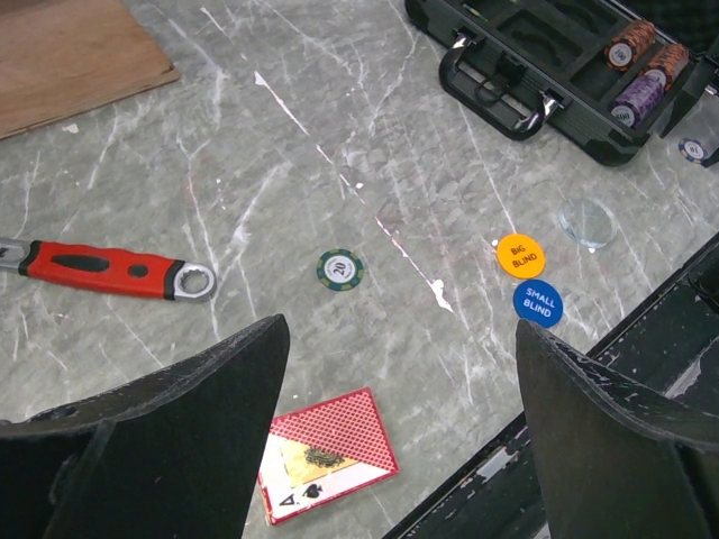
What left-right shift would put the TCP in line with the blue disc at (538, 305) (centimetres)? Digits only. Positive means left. -11.4
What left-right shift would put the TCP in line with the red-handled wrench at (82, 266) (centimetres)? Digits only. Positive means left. 24.8
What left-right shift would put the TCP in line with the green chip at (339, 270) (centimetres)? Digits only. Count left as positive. 6.5
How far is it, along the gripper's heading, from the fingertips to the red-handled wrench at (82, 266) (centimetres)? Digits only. 14.7
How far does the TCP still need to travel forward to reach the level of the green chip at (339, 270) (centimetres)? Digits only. 18.6
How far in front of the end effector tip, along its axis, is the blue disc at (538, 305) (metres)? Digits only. 0.180
